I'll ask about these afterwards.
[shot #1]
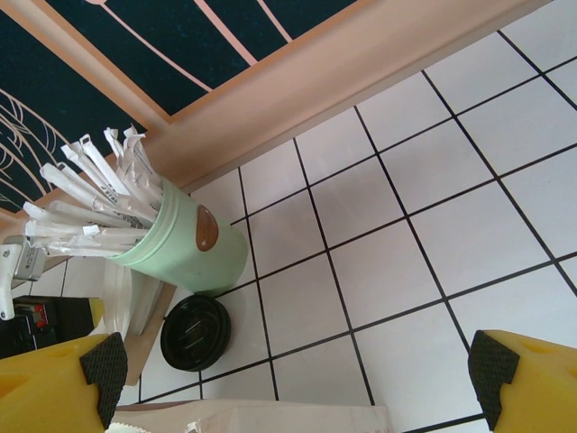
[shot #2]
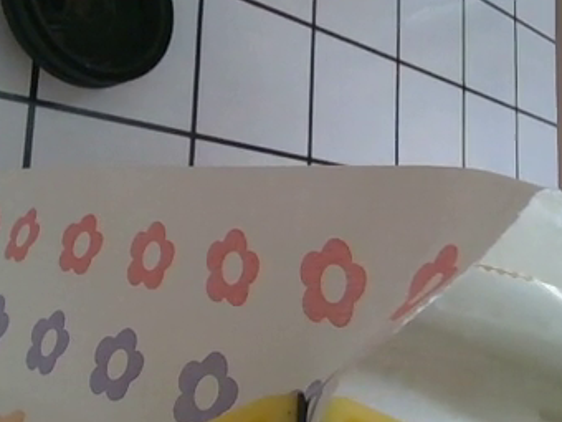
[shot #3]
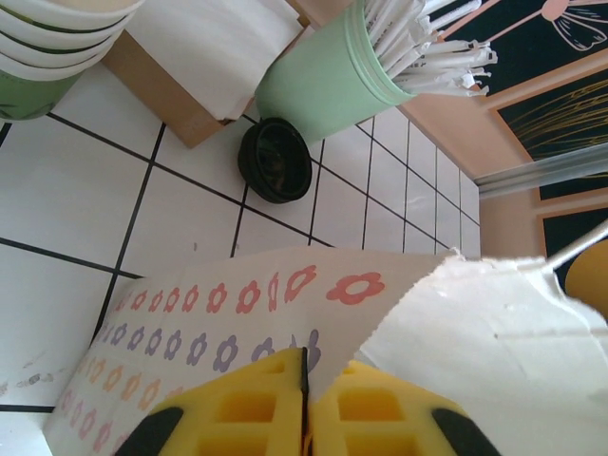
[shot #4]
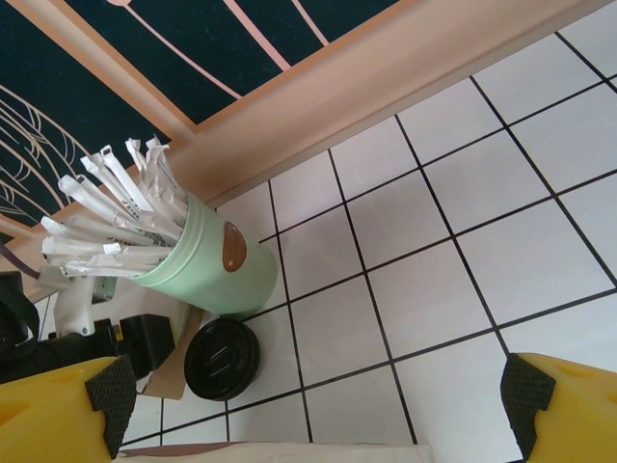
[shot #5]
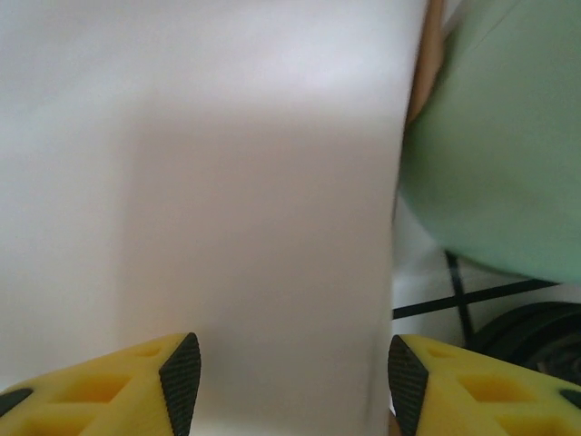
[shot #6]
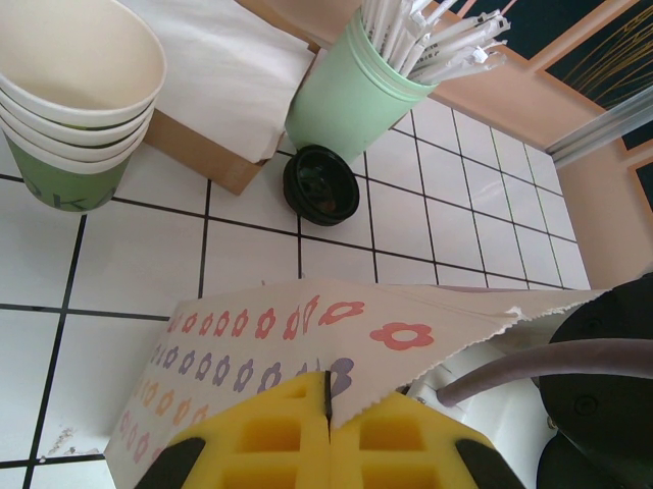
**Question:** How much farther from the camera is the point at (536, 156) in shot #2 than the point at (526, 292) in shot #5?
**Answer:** 56.5 cm

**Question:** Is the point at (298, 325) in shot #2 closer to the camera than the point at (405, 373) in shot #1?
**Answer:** yes

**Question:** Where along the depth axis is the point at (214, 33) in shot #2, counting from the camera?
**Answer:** 41.8 cm

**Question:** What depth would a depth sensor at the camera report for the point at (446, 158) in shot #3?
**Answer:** 76.4 cm

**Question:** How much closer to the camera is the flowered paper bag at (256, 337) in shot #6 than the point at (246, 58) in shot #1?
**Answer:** 30.0 cm

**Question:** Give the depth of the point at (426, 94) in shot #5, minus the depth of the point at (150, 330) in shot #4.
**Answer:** -30.2 cm

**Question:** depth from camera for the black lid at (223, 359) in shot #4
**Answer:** 44.1 cm

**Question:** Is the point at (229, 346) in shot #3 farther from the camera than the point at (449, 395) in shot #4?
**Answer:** no

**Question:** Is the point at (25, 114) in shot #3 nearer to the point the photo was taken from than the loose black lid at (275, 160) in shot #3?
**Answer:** yes

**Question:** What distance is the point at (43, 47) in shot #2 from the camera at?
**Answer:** 30.7 cm

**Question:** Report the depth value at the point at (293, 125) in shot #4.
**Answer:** 53.4 cm

